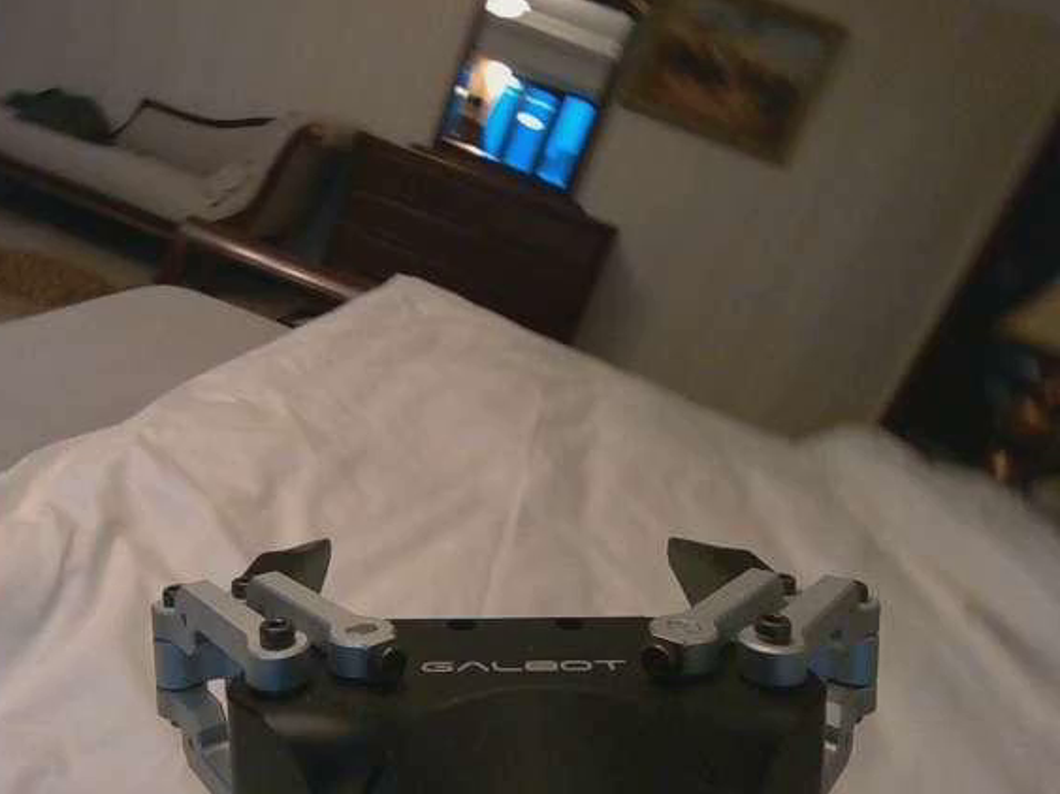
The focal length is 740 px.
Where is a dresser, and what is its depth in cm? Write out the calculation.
Pixel: (492, 238)
Edges: (346, 197), (597, 276)
Size in the image = √((597 - 346)² + (276 - 197)²) = 263 px
True size ≈ 110.1 cm
Depth = focal length × true size / size in the image = 740 × 110.1 / 263 = 309.8 cm
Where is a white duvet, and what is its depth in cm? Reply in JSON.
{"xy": [484, 473], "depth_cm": 85.7}
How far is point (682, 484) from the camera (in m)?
1.074
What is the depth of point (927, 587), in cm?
110.7
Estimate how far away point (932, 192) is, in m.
3.281
